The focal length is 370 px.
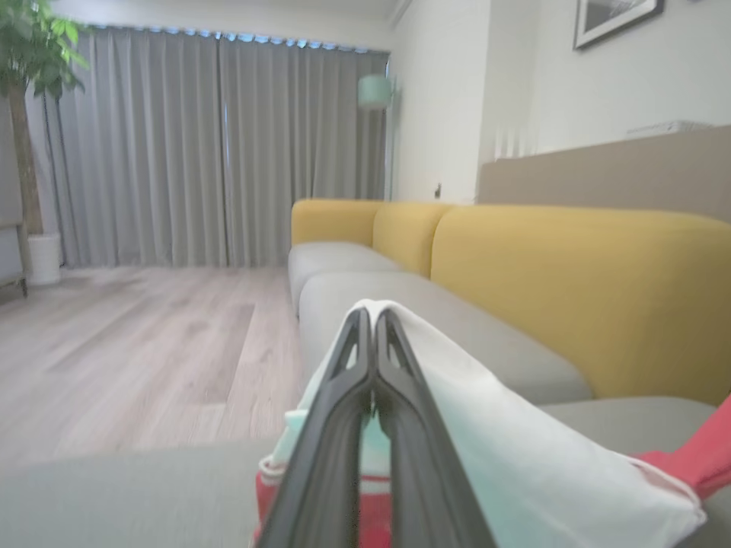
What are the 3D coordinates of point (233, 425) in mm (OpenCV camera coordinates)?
(-401, 460, 1108)

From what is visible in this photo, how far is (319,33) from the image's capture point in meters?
3.384

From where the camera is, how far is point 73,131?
3180 millimetres

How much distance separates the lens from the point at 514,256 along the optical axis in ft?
3.652

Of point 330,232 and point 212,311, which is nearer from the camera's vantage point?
point 212,311

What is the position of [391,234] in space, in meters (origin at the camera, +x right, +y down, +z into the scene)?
(0.162, -0.248, 2.370)

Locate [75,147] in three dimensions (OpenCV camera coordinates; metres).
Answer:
(-2.511, -1.102, 3.207)

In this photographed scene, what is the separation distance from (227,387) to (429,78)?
7.741 ft

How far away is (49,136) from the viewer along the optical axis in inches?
122.98

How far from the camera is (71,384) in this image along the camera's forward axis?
4.282ft

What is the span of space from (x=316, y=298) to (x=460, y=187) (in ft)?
4.036

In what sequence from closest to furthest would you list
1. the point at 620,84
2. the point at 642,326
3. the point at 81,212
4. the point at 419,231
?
the point at 642,326, the point at 620,84, the point at 419,231, the point at 81,212

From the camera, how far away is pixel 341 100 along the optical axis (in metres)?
3.544

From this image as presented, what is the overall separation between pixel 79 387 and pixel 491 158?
2056mm

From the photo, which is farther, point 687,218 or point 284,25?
point 284,25

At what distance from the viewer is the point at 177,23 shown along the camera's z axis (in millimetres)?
3175

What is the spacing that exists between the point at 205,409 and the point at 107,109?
3227mm

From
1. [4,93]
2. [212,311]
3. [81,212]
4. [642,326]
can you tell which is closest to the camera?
[642,326]

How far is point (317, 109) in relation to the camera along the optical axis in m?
3.523

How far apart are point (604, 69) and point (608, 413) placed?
4.932 ft

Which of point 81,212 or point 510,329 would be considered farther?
point 81,212

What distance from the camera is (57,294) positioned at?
2.434 metres

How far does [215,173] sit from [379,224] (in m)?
1.773
